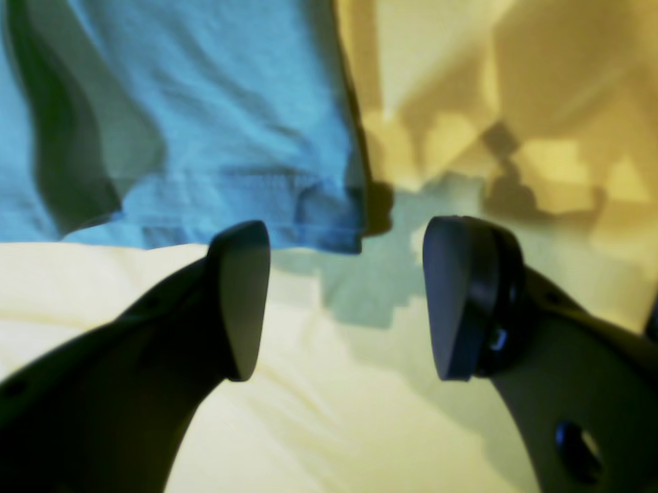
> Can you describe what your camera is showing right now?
My two dark gripper fingers are open over a pale surface, with folded fabric at the upper left and yellowish light and shadows at the upper right.
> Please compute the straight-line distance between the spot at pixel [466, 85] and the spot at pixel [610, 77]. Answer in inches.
~1.5 in
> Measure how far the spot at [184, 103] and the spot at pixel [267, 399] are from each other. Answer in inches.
~6.5 in
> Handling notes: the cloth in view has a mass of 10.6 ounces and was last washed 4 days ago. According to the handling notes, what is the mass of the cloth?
The notes give the cloth's mass as 10.6 ounces.
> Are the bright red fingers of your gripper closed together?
My gripper fingers are dark, not bright red, and they are open with a gap between them.
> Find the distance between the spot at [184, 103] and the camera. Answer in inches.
~5.5 in
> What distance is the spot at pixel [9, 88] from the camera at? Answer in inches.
~6.4 in
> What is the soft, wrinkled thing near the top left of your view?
It is a piece of blue cloth with a folded or hemmed edge.
